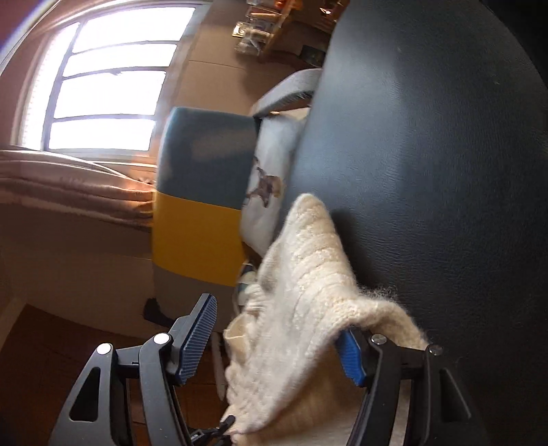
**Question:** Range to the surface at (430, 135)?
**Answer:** roughly 0.077 m

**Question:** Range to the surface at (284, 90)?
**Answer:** roughly 0.349 m

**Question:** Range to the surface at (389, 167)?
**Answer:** roughly 0.108 m

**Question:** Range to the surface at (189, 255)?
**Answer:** roughly 0.834 m

